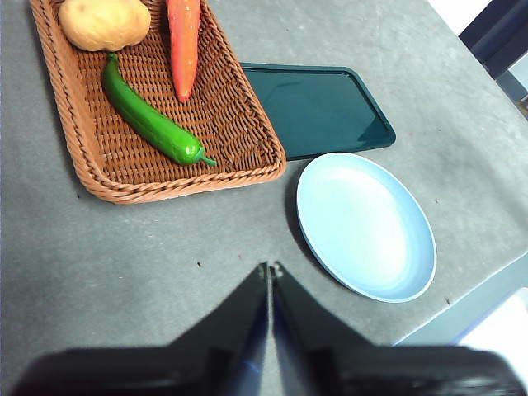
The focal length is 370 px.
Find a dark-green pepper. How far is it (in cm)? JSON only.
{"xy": [149, 123], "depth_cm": 36.4}
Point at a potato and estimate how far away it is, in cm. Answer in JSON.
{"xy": [104, 21], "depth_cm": 38.4}
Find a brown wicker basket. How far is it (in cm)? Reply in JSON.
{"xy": [90, 165], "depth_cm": 28.7}
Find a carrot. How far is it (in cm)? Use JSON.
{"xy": [185, 46], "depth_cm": 42.8}
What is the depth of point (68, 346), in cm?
27.8
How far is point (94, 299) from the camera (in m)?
0.301
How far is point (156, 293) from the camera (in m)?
0.325
